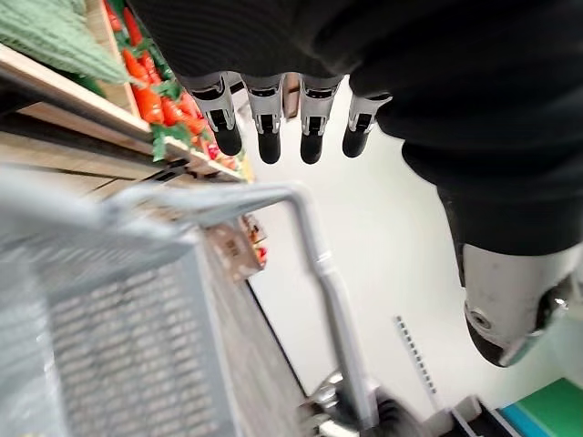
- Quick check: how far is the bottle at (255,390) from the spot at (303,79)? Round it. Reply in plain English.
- This photo doesn't show any bottle.
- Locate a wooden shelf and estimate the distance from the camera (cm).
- (65,92), 32 centimeters
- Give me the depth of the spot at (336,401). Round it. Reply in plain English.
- 25 centimeters.
